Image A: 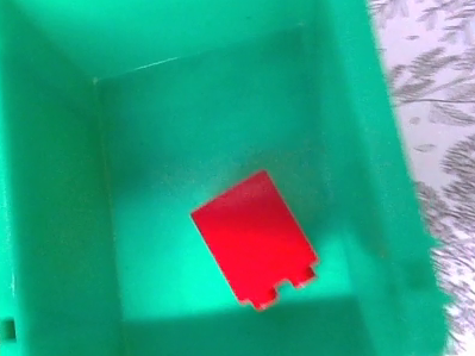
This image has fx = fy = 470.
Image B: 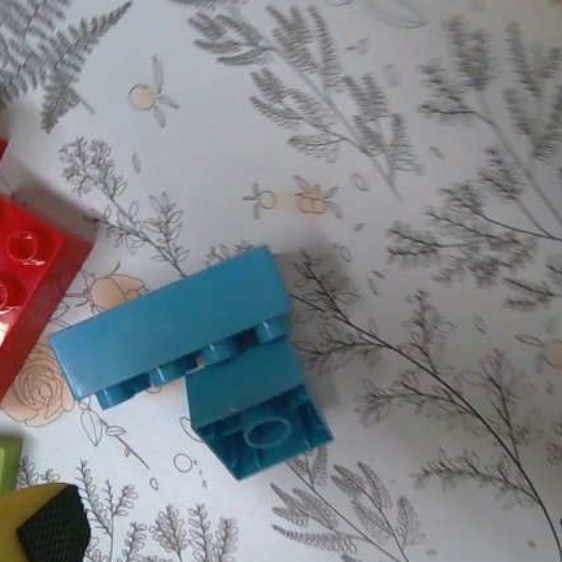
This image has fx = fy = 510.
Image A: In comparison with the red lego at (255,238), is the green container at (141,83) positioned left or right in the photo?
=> Left
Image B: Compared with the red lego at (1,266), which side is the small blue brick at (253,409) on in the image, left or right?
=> Right
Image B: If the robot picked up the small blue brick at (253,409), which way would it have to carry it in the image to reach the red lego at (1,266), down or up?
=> Up
